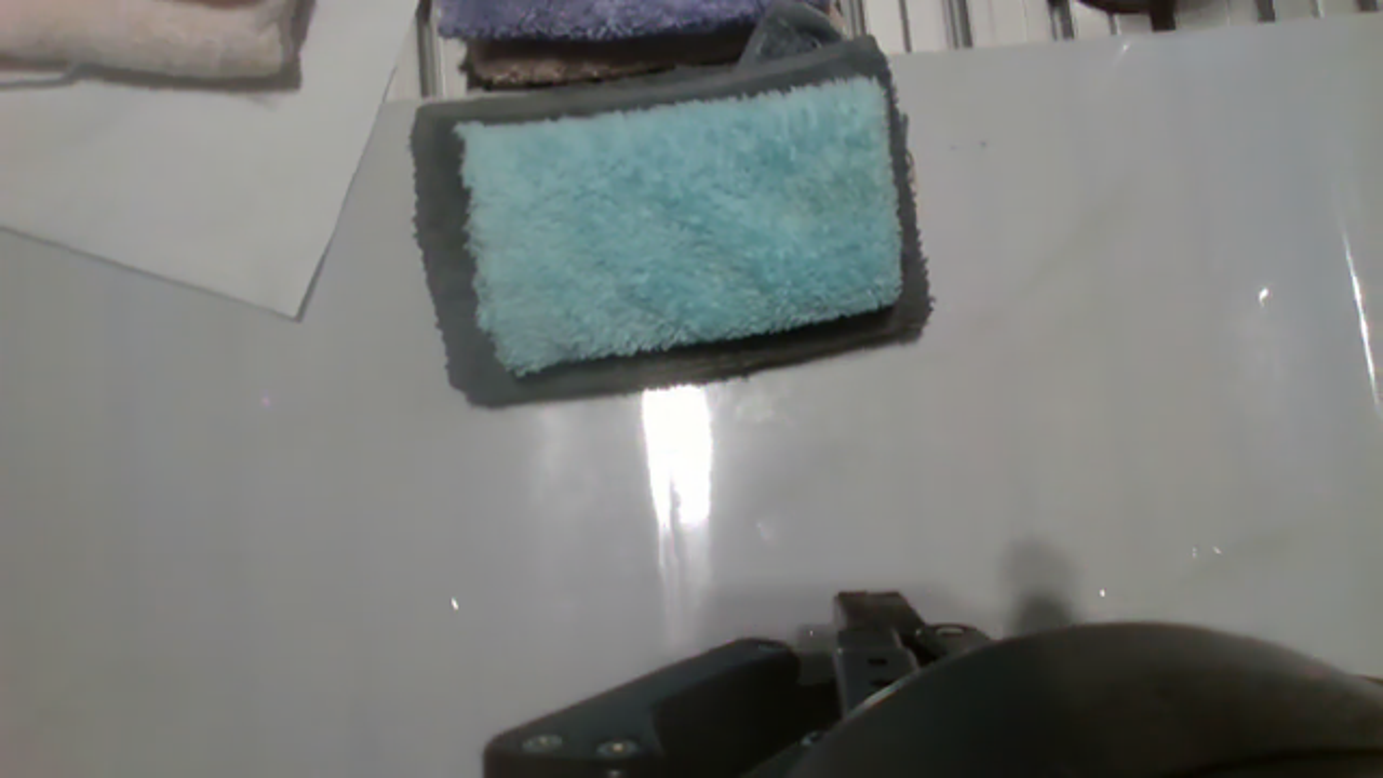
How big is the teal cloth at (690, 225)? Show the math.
Real size: about 14.4 cm
Endpoints: (472, 251), (895, 202)
Size in the image = sqrt((895 - 472)^2 + (251 - 202)^2) = 426 px
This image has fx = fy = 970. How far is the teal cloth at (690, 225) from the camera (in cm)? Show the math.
Depth = focal length * real size / size in the image = 970 * 14.4 / 426 = 32.8 cm
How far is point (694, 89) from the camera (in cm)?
37.2
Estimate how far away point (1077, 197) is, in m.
0.416
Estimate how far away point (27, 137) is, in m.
0.413
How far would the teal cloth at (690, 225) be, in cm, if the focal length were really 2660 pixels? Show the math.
Depth = focal length * real size / size in the image = 2660 * 14.4 / 426 = 89.9 cm
